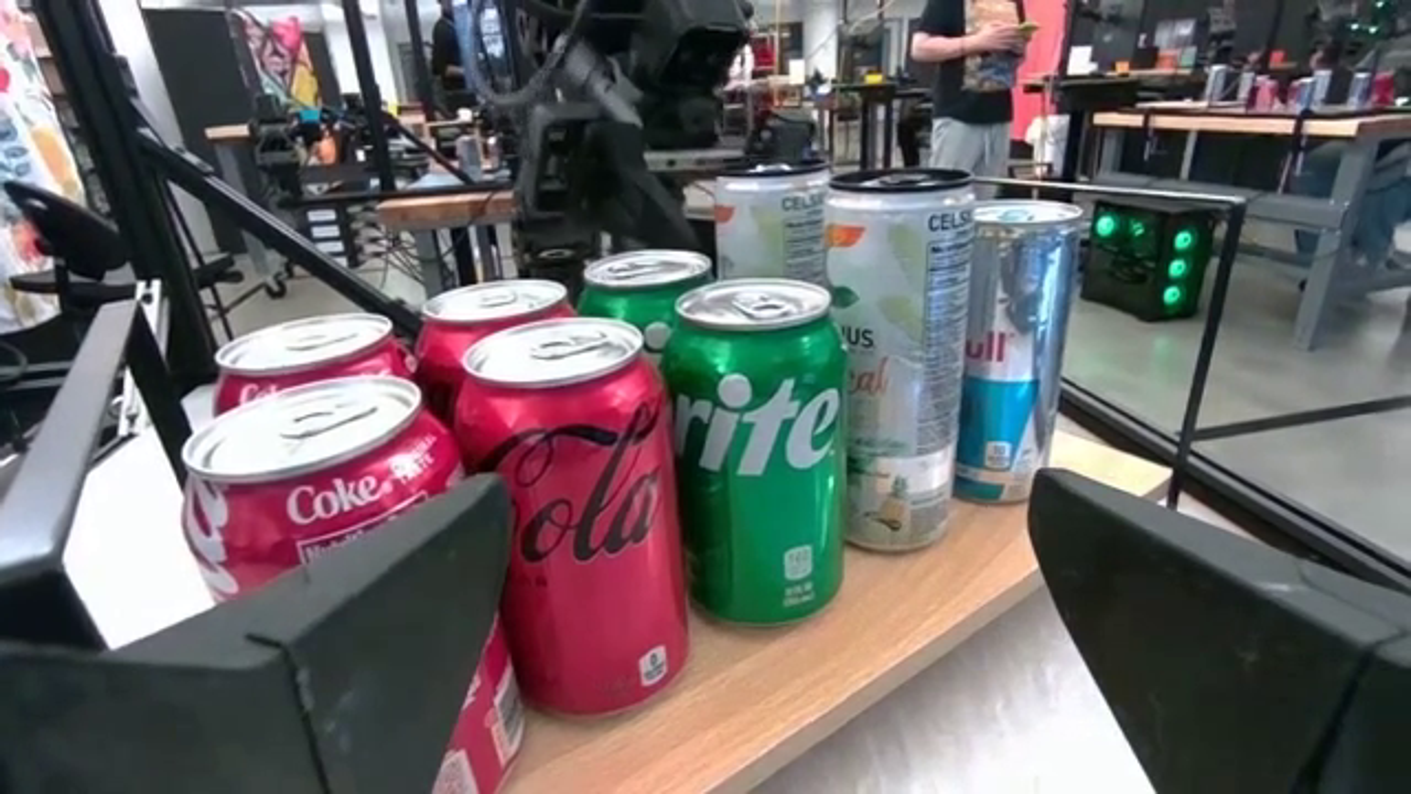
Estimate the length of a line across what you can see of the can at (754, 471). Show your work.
Real size ≈ 13.0 cm
Edge pixels: (754, 281), (754, 623)
Size in pixels = 623 - 281 = 342 px
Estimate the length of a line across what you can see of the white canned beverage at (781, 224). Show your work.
Real size ≈ 4.2 cm
Edge pixels: (717, 224), (823, 224)
Size in pixels = 823 - 717 = 106 px
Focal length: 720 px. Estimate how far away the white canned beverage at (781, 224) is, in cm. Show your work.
Distance = focal length · real size / size in pixels = 720 · 4.2 / 106 = 28.5 cm
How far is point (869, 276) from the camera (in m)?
0.270
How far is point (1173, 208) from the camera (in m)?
3.111
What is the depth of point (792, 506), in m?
0.256
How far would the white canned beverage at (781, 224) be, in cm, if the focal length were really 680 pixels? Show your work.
Distance = focal length · real size / size in pixels = 680 · 4.2 / 106 = 26.9 cm
